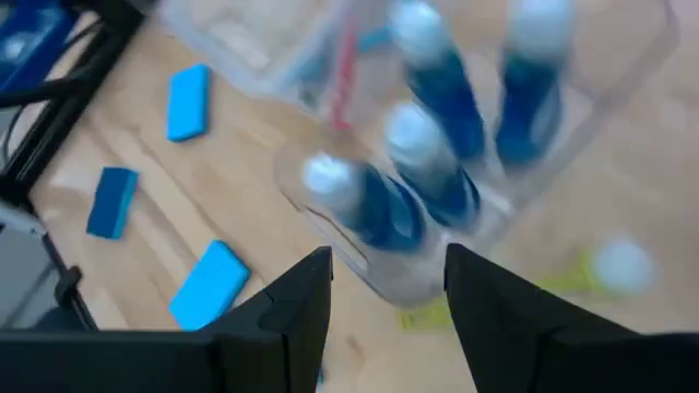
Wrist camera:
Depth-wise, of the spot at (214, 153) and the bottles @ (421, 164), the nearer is the bottles @ (421, 164).
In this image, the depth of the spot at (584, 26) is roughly 32 centimetres.
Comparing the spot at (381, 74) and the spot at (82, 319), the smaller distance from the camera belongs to the spot at (381, 74).
